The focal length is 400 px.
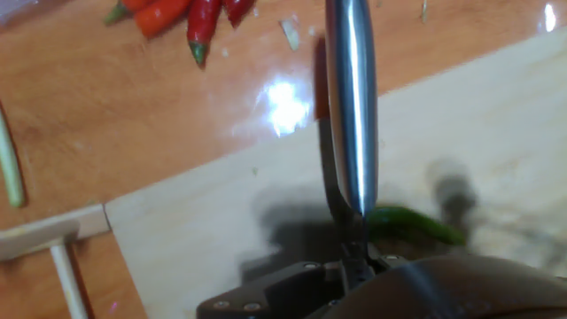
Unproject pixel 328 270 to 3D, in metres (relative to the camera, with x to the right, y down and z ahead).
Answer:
(0.014, 0.039, 0.142)

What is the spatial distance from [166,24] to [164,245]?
14.8 centimetres

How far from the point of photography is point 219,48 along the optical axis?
28.3 cm

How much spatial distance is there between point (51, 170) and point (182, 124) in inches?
3.75

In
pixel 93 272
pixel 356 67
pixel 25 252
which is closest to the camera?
pixel 356 67

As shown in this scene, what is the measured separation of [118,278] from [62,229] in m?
0.05

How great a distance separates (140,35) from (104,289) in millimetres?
178

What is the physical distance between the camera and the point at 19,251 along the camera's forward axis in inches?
10.07

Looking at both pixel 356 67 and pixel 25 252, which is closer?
pixel 356 67

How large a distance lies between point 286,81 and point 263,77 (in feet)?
0.05

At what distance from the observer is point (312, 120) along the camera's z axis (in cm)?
28.2

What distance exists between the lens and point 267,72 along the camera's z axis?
0.928 ft

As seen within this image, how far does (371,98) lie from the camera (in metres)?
0.18

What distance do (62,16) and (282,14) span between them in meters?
0.15

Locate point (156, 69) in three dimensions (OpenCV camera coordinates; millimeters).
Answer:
(-93, -64, 281)

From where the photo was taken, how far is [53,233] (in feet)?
0.85

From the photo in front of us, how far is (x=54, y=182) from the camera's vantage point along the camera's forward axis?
0.28m

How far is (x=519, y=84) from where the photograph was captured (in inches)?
10.65

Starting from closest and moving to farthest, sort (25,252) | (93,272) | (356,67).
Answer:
(356,67), (25,252), (93,272)

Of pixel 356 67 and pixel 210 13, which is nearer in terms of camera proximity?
pixel 356 67

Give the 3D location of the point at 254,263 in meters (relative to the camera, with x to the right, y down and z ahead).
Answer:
(-0.023, 0.067, 0.264)

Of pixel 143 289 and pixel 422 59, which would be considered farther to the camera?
pixel 422 59

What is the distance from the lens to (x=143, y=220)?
263 mm
